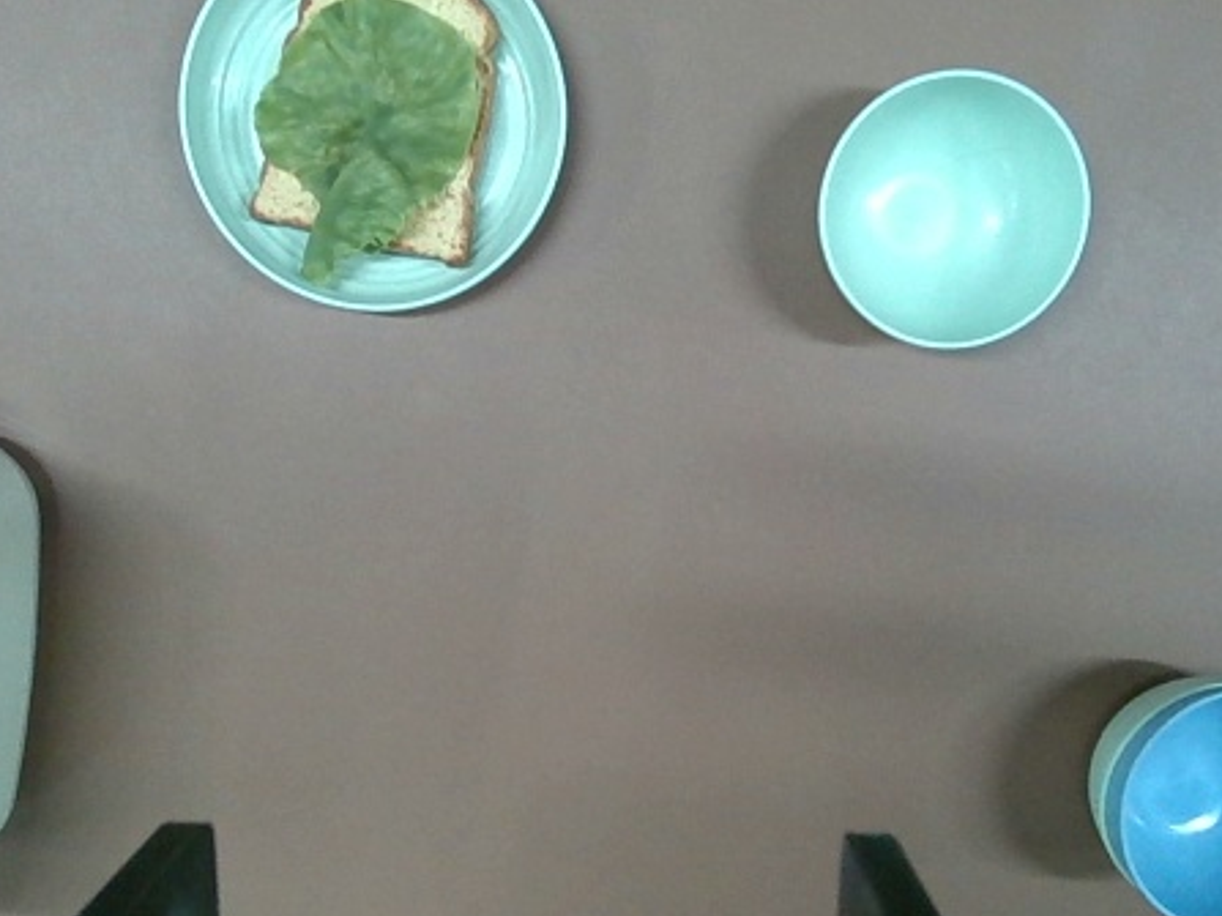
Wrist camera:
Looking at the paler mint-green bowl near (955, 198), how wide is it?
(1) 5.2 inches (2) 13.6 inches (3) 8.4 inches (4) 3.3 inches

(1) 5.2 inches

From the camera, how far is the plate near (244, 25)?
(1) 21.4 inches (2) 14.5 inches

(1) 21.4 inches

